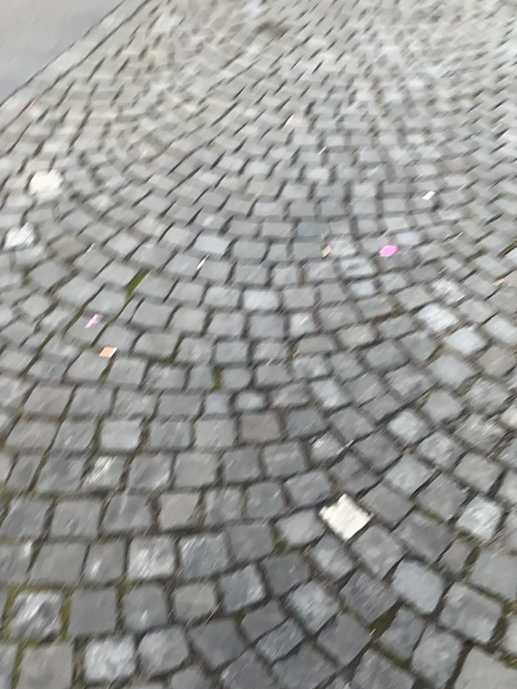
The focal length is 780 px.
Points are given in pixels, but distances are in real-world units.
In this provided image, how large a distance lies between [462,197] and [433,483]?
100cm

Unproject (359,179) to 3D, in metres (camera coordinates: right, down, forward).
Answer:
(0.31, -0.50, 2.35)

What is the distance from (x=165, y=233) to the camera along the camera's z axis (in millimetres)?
2203

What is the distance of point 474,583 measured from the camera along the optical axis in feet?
4.78

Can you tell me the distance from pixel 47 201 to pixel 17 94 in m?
0.65

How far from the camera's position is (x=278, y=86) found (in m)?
2.71

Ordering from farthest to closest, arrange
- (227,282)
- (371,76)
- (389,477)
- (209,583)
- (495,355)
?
(371,76)
(227,282)
(495,355)
(389,477)
(209,583)

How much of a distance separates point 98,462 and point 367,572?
24.0 inches

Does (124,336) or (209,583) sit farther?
(124,336)

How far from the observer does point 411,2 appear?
124 inches

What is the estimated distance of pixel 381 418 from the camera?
174 cm

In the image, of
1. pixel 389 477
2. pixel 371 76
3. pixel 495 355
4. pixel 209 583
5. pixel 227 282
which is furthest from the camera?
pixel 371 76

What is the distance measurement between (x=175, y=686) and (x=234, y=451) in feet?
1.62

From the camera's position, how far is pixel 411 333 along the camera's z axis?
1.92m

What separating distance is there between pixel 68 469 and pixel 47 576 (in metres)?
0.24

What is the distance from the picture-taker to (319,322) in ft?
6.42

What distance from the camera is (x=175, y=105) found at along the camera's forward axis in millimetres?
2648

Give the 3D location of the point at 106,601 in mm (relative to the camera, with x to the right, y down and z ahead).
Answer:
(-279, 471, 1476)

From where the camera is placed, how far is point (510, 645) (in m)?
1.37

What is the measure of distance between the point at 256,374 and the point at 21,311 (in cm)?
65

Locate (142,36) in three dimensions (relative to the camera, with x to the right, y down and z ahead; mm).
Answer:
(-450, -1198, 2994)

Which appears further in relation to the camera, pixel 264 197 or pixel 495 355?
pixel 264 197
